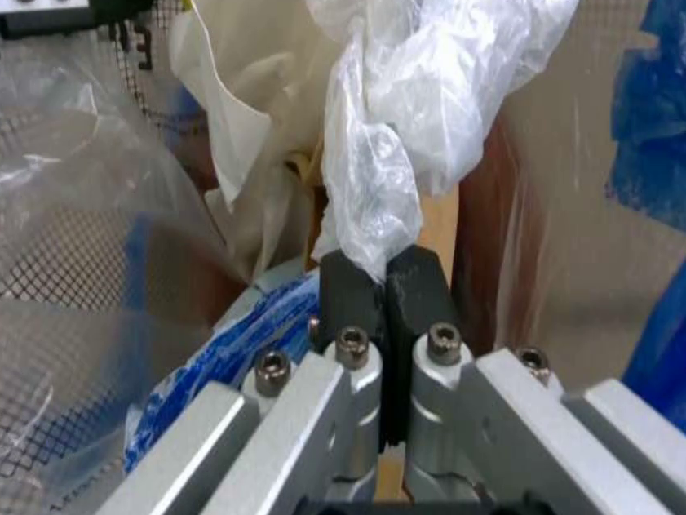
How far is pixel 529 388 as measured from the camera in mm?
71

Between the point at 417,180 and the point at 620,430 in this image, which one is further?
the point at 417,180

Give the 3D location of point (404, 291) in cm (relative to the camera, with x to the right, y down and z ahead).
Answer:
(1.6, 0.7, 10.2)

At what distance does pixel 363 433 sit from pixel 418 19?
0.264ft

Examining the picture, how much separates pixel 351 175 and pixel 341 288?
23 mm

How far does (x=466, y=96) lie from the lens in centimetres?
10.4

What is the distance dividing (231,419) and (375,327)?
0.04 metres

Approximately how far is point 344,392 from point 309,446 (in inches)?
0.58

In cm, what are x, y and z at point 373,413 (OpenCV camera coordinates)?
(0.7, 2.6, 9.1)

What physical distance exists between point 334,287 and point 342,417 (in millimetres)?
33

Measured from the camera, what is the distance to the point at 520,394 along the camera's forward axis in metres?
0.07

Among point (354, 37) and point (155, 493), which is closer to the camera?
point (155, 493)

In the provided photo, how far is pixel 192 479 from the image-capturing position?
6.3cm

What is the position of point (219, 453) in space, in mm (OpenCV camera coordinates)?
(-21, 25, 68)

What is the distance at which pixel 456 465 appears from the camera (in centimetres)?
9.0

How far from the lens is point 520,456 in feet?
0.22

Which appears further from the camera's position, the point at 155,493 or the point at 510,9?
the point at 510,9

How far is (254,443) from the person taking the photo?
0.210 ft

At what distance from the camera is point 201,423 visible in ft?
0.23

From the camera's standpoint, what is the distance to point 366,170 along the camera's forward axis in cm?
10.4
